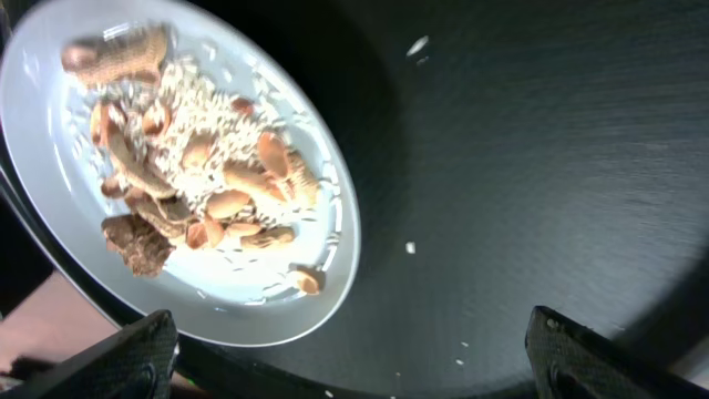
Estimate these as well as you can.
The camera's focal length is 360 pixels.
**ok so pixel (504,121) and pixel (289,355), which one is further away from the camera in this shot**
pixel (289,355)

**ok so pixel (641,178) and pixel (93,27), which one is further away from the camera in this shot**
pixel (93,27)

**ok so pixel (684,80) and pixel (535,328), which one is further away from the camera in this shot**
pixel (684,80)

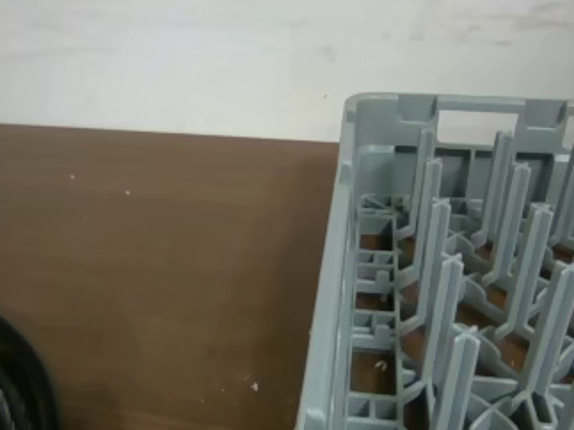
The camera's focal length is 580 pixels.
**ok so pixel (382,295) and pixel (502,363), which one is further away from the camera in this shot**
pixel (382,295)

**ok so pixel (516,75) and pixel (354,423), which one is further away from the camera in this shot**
pixel (516,75)

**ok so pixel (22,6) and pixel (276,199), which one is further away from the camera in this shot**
pixel (22,6)

